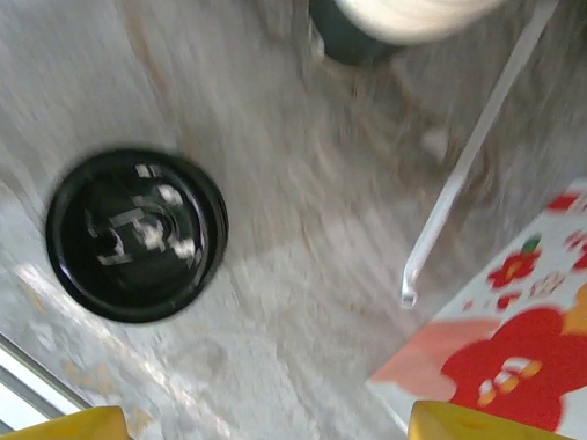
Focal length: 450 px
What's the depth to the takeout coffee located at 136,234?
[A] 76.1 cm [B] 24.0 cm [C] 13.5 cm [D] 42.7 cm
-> B
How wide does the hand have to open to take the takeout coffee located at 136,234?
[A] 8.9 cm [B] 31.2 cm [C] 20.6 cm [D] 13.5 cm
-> A
